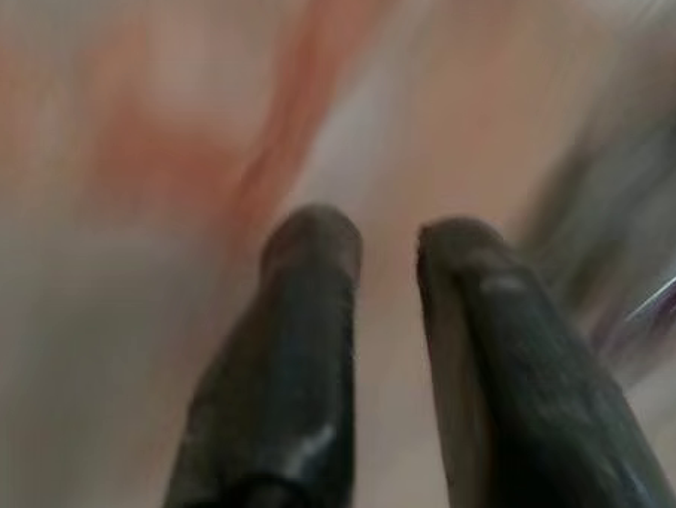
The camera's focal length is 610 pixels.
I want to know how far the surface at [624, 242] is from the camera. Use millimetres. around 128 millimetres
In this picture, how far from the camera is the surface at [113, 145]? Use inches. around 4.4 inches
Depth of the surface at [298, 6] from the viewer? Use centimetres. around 10.7 centimetres
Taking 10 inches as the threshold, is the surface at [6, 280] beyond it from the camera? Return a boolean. false
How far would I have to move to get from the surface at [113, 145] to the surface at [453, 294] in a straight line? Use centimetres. around 7.1 centimetres
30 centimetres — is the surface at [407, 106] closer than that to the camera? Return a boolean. true
